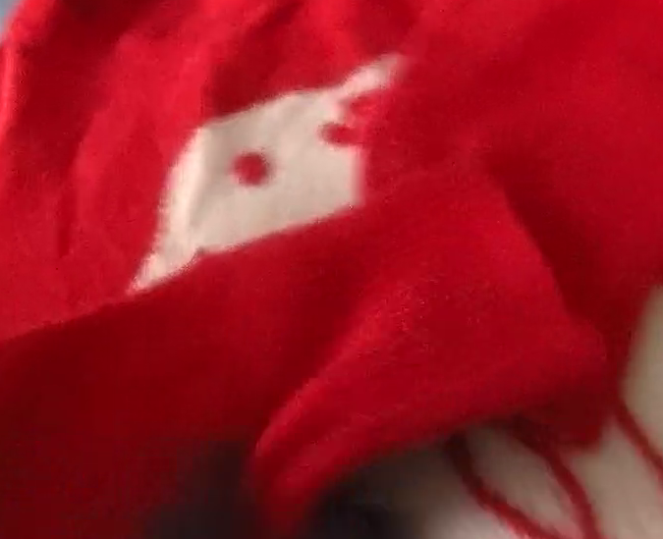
I'd like to know the distance between pixel (428, 418) and pixel (368, 15). [m]
Answer: Around 0.150 metres.
What distance separates pixel (402, 481) from pixel (316, 348)? [m]
Answer: Around 0.034 metres.
I'd like the distance from the camera to pixel (282, 127). [m]
Answer: Around 0.179 metres.
How far is pixel (40, 127) from me, looking through this camera? [m]
Answer: Around 0.200 metres.
